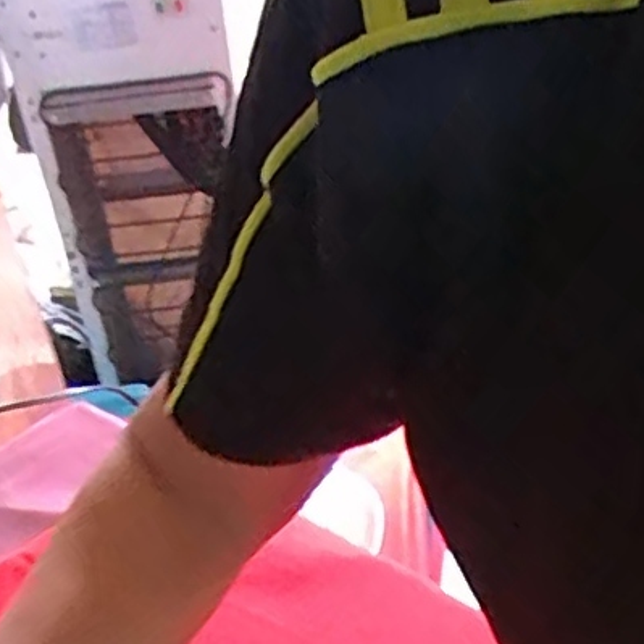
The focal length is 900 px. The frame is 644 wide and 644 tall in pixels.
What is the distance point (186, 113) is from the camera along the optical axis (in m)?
1.352

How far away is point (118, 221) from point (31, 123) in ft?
0.623

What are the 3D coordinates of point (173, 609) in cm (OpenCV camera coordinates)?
(-6.0, 11.6, 35.2)

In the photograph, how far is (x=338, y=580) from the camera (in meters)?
0.430

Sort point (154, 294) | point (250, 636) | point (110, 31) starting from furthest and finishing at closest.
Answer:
point (154, 294), point (110, 31), point (250, 636)

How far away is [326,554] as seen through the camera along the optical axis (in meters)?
0.443

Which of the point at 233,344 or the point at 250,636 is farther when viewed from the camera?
the point at 250,636

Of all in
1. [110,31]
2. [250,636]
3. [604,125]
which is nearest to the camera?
[604,125]

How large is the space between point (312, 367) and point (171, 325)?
4.182ft

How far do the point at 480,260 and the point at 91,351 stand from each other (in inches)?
51.86

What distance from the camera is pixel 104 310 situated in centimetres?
152.9

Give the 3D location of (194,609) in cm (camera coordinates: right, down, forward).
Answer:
(-5.2, 11.8, 36.0)

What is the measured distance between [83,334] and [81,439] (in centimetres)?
111.6

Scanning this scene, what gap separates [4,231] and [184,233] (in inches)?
20.27

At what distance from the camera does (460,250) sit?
302 millimetres

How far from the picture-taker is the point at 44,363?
4.193 feet

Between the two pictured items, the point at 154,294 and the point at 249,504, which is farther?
the point at 154,294

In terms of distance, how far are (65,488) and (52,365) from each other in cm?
85.2

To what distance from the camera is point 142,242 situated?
1.406 metres

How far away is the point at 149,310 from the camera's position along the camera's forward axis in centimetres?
151.8

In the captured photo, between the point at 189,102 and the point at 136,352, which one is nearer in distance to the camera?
the point at 189,102

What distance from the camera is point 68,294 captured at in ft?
5.635

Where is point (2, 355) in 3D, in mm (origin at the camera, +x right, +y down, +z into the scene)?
(-333, 35, 918)
